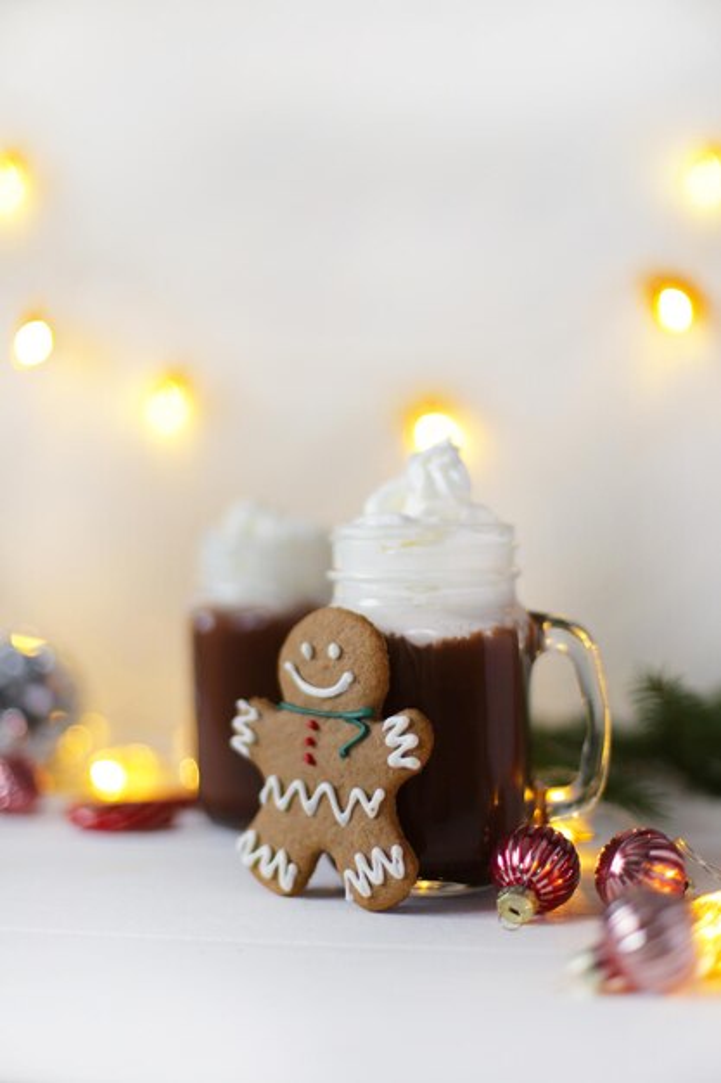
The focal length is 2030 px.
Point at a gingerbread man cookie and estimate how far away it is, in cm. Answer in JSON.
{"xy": [332, 763], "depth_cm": 69.4}
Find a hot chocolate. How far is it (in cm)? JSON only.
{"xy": [460, 661], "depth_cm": 69.4}
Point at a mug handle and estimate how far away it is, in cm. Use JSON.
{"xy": [595, 718], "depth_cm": 74.5}
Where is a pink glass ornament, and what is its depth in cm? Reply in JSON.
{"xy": [647, 942], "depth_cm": 60.1}
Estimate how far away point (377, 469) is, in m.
0.960
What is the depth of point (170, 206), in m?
0.966
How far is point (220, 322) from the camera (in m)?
0.970
